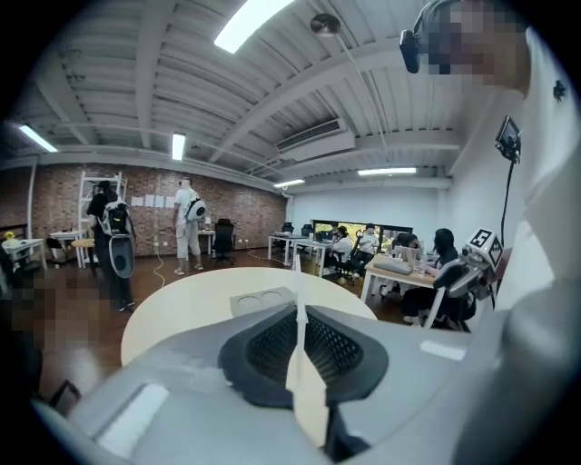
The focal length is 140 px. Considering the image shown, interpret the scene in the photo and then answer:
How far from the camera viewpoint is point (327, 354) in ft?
0.228

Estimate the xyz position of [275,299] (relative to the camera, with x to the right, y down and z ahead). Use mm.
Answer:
(-68, 233, 476)

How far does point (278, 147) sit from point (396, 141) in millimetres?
2188

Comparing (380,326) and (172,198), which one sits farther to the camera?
(172,198)

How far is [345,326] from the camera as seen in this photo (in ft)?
0.224

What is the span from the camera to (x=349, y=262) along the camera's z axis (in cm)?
242.2

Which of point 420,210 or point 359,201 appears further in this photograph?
point 359,201

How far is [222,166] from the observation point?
335.6cm

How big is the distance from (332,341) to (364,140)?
298.4 centimetres

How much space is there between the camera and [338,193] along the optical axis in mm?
4135

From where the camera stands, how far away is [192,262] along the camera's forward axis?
105.90 inches

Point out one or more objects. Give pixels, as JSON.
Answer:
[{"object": "card", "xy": [297, 299]}]

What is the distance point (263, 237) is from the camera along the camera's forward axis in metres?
5.137

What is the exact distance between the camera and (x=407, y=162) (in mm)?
2438

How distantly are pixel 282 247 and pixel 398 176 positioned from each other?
371.3 cm

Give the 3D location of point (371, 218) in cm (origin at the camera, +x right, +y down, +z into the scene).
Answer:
(217.8, -49.2, 354.3)

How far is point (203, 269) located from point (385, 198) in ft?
15.478

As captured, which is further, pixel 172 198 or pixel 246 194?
pixel 246 194
